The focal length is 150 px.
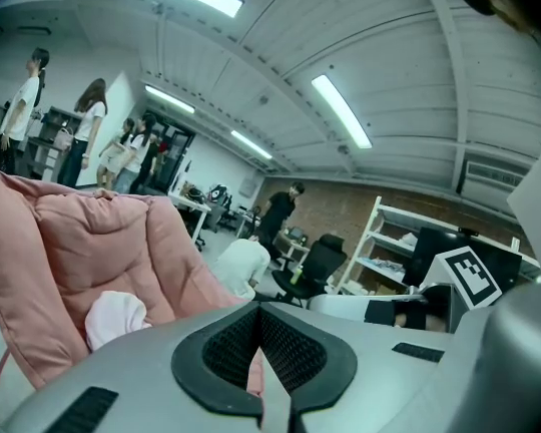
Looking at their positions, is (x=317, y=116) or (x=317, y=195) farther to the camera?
(x=317, y=195)

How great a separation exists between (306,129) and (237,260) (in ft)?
9.541

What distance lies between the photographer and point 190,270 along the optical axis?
51.9cm

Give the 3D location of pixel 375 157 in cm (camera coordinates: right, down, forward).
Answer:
(205.1, -116.2, 263.4)

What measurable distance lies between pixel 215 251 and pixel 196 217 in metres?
0.746

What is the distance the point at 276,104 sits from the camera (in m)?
2.503

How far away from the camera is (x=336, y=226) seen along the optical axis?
3.224 meters

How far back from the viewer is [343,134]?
8.320 feet

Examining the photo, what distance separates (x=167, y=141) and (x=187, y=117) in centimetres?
105.4

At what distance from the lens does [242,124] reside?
11.891ft

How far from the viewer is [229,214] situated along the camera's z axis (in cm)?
496.8

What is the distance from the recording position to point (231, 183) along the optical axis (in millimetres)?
4916

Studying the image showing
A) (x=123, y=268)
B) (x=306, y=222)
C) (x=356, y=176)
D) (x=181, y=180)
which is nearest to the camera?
(x=123, y=268)

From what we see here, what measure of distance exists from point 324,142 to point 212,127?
9.941 ft

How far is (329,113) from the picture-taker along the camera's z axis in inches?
86.67

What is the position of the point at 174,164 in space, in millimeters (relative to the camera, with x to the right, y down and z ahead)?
(-3050, -1733, 4265)

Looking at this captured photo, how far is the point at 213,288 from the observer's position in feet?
1.750

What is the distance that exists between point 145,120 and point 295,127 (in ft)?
8.790

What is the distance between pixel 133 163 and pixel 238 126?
2944 mm

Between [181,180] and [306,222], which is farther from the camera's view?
[306,222]

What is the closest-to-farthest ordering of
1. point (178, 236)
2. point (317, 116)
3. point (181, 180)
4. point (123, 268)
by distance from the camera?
1. point (123, 268)
2. point (178, 236)
3. point (181, 180)
4. point (317, 116)

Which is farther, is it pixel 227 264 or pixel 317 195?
pixel 317 195

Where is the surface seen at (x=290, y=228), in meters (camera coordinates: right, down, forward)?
(0.515, 0.299, 3.973)
